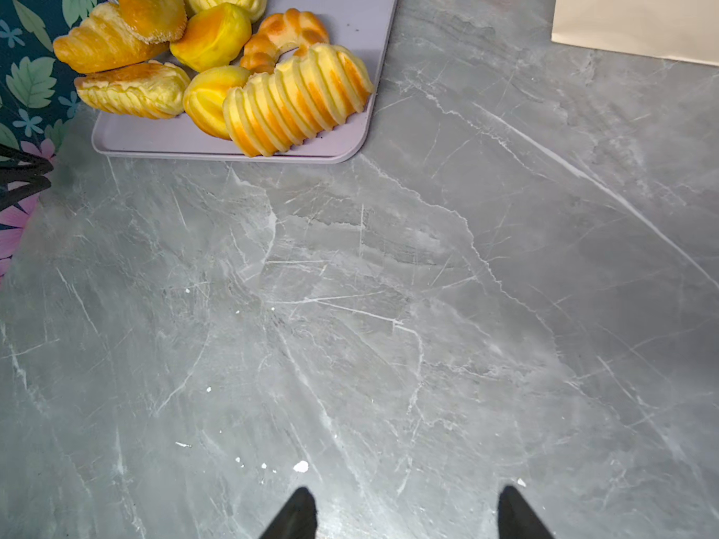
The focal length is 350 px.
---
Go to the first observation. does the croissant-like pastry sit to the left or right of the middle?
Left

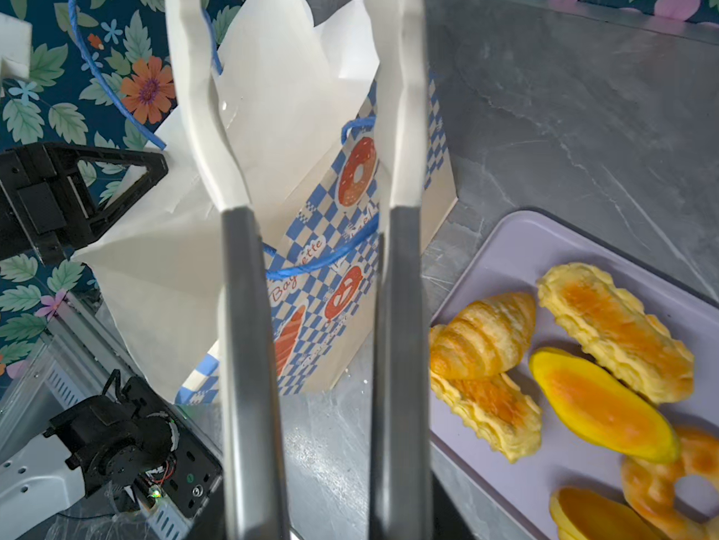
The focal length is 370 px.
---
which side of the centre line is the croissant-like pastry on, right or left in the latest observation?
Right

